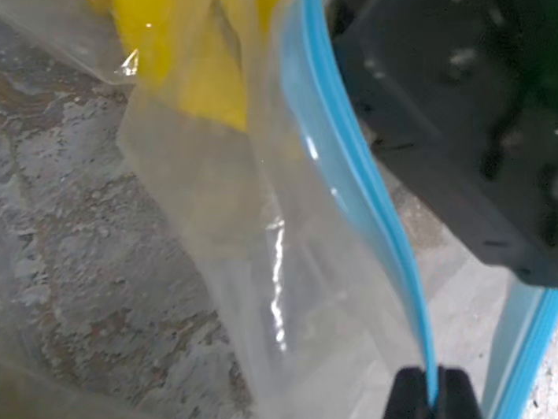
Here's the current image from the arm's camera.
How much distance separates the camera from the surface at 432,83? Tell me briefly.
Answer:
That's 87 mm.
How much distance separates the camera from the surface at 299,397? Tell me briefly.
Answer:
That's 195 mm.
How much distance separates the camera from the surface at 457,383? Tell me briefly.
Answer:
That's 90 mm.
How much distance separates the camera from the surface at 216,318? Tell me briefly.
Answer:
That's 202 mm.
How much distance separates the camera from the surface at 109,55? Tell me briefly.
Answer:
That's 222 mm.
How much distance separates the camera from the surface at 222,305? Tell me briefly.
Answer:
That's 203 mm.
